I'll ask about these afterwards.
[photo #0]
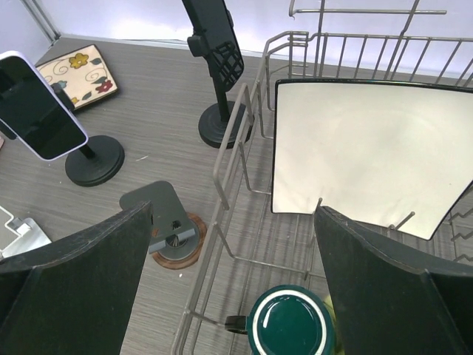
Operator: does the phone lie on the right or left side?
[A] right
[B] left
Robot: B
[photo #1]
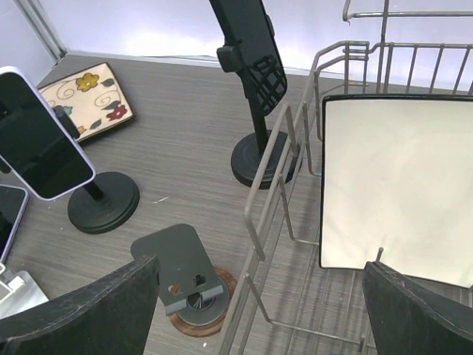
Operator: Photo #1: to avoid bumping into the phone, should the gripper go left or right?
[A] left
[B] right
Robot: B
